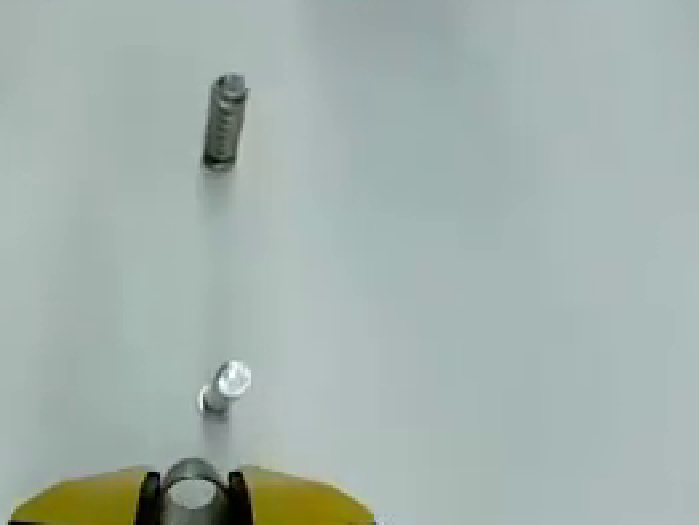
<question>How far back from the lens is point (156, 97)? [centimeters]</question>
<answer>27 cm</answer>
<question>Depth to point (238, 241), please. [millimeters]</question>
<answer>253 mm</answer>
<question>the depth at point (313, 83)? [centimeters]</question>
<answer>30 cm</answer>
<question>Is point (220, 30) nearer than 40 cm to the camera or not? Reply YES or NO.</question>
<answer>YES</answer>
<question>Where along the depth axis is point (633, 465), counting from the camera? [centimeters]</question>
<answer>28 cm</answer>
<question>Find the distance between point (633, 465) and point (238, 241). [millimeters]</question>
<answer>251 mm</answer>
